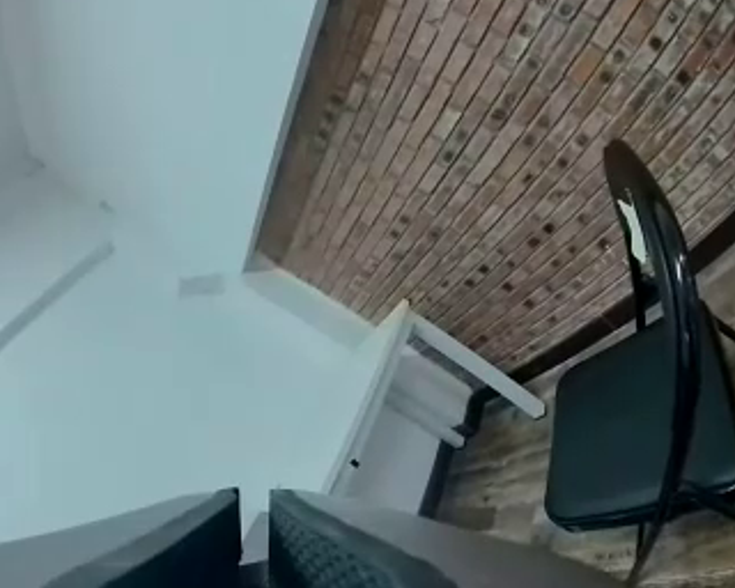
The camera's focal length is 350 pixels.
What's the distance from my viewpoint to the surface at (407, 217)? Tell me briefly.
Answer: Looks like 1.32 m.
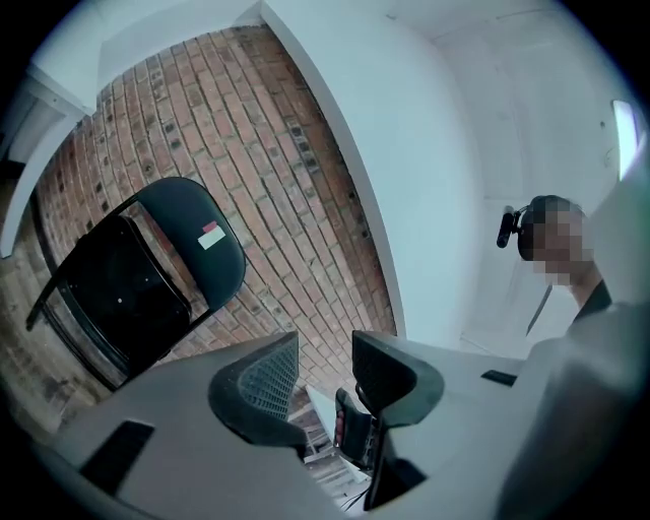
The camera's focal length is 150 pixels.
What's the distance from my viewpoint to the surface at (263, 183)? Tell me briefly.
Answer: Looks like 0.48 m.
